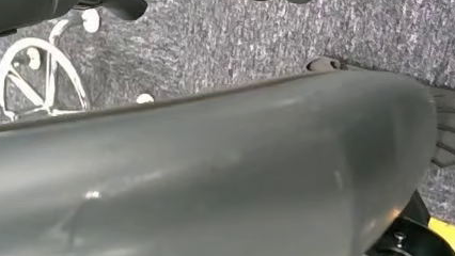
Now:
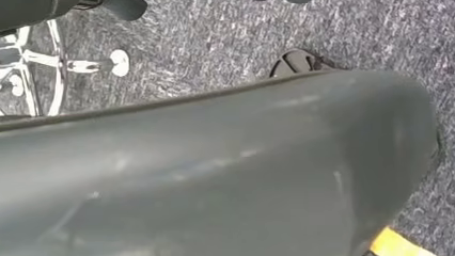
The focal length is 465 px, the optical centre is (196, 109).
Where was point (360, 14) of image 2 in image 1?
[376, 9]
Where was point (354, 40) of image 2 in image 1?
[375, 36]
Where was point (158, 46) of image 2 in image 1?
[181, 82]
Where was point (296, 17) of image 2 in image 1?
[312, 26]
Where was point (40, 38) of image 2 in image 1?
[66, 97]
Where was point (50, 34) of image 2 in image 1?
[76, 91]
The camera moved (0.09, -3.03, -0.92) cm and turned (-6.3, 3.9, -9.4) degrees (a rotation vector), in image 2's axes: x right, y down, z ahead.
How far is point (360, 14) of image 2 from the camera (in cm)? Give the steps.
Match in image 1: (376, 9)
Lens distortion: small
Corrected for the turn = (376, 9) rotated by (6.3, -3.9, 9.4) degrees = (363, -14)
Disparity in y = -14 - 14 = -28 px
Pixels from centre = -14 - 109 = -123 px
Depth = (focal length · move down - pixels from centre · move ahead) / disparity = (465 · (-3.03) - (-123) · (-0.92)) / (-28) = (-1408.95 - 113.16) / (-28) = -1522.11 / (-28) = 54.4 cm
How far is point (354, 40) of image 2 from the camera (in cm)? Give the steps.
Match in image 1: (375, 36)
Lens distortion: small
Corrected for the turn = (375, 36) rotated by (6.3, -3.9, 9.4) degrees = (356, 13)
Disparity in y = 13 - 40 = -27 px
Pixels from centre = 13 - 109 = -96 px
Depth = (focal length · move down - pixels from centre · move ahead) / disparity = (465 · (-3.03) - (-96) · (-0.92)) / (-27) = (-1408.95 - 88.32) / (-27) = -1497.27 / (-27) = 55.5 cm
